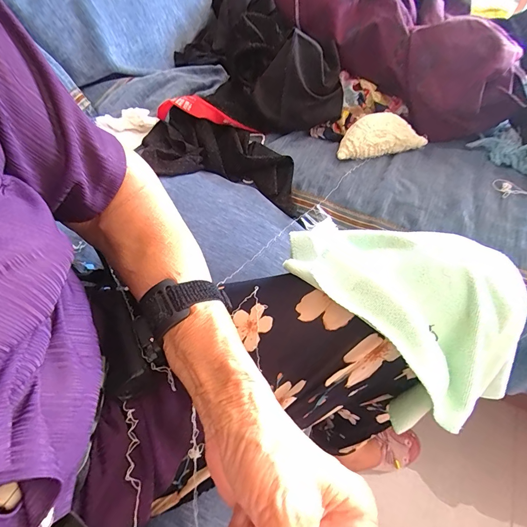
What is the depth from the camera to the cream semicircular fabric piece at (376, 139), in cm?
50.5
